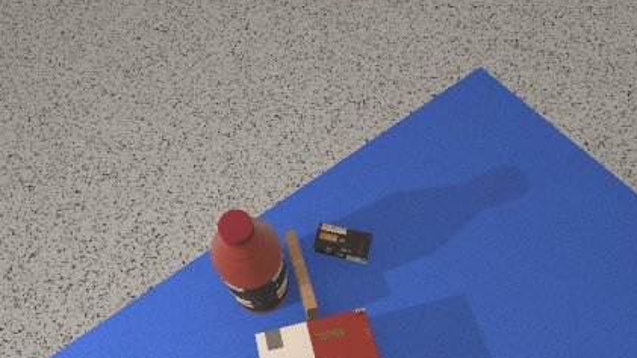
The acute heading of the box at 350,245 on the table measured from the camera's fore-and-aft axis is 76°.
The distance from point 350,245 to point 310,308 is 113 millimeters.
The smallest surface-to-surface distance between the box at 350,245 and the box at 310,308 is 19 millimeters.
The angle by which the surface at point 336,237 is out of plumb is 90°.
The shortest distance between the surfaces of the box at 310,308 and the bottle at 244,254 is 8 millimeters.
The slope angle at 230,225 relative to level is 0°.
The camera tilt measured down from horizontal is 62°.
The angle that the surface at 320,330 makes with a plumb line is 90°.
